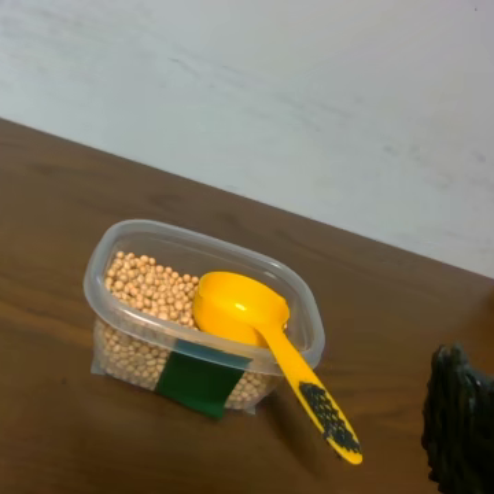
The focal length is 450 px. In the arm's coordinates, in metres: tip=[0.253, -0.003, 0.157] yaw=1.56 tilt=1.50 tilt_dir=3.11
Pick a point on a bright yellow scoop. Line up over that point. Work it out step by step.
Bright yellow scoop: pixel (242, 310)
Going straight down, the gripper lands: below the image
Offset right in the image: about 0.056 m
Offset up in the image: about 0.165 m
Image right, in the arm's axes = (cos(yaw), sin(yaw)) = (cos(1.56), sin(1.56)) = (0.011, 1.000)
Image up, in the arm's axes = (-sin(yaw), cos(yaw)) = (-1.000, 0.011)
Move = offset right * image right + offset up * image up = 0.056 * (0.011, 1.000) + 0.165 * (-1.000, 0.011) = (-0.164, 0.058) m
Target = tip + move = (0.253, -0.003) + (-0.164, 0.058) = (0.089, 0.055) m
Distance to move = sqrt((-0.164)^2 + 0.058^2) = 0.174 m
Lined up before the move (within 0.02 m)? 0.174 >= 0.02, so no
